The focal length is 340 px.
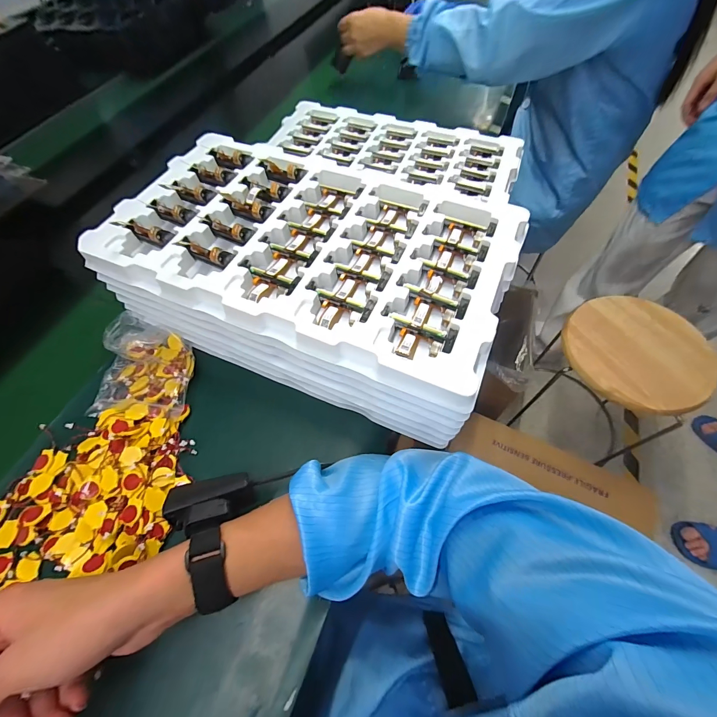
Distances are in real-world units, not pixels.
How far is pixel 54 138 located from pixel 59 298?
1.774 feet

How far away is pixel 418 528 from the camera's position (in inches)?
10.64

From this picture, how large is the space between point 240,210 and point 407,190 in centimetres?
19.3

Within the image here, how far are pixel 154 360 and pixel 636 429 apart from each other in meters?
1.365

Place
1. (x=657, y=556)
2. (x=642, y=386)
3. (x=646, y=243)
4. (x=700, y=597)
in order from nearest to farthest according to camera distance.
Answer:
(x=700, y=597)
(x=657, y=556)
(x=642, y=386)
(x=646, y=243)

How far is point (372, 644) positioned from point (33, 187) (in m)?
0.886

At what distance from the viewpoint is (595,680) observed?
0.134m

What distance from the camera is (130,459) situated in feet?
1.136

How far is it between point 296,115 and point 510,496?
72.3 centimetres

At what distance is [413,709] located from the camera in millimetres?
355

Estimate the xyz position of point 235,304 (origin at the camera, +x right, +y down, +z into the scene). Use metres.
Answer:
(-0.114, -0.050, 0.309)

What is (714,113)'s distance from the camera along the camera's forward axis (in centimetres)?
63.7

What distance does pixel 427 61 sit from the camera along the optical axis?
63.8cm

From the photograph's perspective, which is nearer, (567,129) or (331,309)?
(331,309)

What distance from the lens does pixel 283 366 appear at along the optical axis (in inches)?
14.45

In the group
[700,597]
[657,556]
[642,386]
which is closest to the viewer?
[700,597]

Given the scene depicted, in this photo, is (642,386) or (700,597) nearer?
(700,597)

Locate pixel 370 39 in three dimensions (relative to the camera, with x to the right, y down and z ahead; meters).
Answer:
(0.024, -0.649, 0.681)

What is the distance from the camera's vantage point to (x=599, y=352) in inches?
29.45

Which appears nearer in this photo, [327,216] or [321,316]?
[321,316]

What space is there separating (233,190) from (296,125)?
329 millimetres

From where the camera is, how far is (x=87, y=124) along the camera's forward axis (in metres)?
0.864

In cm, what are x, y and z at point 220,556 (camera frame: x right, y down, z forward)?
(-10.4, 14.9, 25.3)
